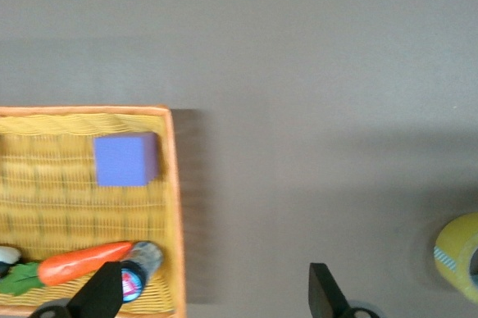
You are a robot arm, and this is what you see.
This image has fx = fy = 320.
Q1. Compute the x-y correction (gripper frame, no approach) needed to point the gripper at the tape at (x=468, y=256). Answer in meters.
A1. right by 0.293 meters, down by 0.072 meters

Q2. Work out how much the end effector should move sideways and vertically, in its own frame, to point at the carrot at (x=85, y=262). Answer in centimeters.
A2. left by 20.0 centimeters, down by 10.4 centimeters

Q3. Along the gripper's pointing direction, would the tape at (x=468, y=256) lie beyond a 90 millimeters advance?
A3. yes

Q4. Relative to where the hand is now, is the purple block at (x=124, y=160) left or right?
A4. left

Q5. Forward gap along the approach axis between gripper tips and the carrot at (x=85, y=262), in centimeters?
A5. 27.0 centimeters

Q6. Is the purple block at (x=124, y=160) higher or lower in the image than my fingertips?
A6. higher

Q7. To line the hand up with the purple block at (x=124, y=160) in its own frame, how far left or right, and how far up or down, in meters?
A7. left by 0.124 meters, up by 0.045 meters

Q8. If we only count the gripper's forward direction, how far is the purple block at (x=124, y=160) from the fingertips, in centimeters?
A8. 22.2 centimeters

